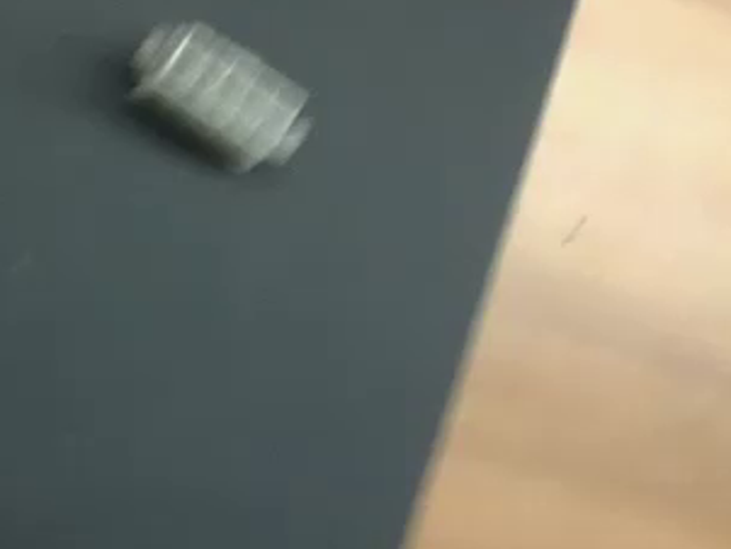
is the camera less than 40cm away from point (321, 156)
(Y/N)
Y

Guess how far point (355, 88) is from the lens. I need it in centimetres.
27.0cm

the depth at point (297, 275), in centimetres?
26.8cm

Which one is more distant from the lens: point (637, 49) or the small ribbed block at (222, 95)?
point (637, 49)

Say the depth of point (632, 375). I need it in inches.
11.4in

